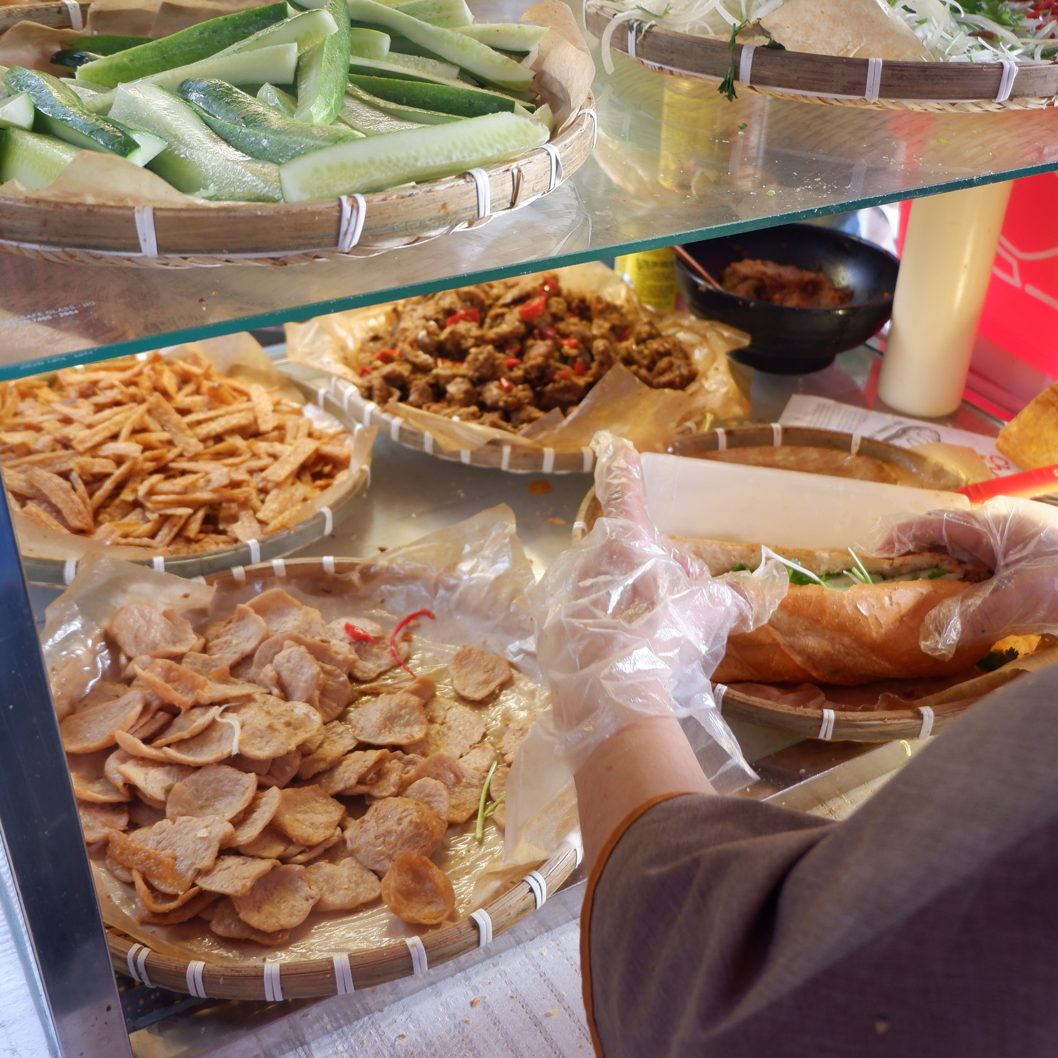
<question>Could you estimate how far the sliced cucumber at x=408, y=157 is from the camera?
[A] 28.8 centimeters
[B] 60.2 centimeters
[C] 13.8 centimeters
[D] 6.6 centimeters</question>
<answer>B</answer>
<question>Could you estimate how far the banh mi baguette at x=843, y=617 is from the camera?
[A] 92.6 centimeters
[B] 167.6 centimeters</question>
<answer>A</answer>
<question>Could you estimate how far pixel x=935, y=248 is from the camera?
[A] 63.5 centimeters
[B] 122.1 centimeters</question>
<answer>B</answer>
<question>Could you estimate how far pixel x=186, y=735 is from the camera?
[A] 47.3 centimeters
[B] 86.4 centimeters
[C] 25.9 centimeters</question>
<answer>B</answer>
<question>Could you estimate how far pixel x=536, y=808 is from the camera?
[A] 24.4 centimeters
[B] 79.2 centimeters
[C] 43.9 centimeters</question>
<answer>B</answer>
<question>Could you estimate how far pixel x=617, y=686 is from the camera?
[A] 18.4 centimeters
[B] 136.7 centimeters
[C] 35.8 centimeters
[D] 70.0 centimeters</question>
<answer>D</answer>
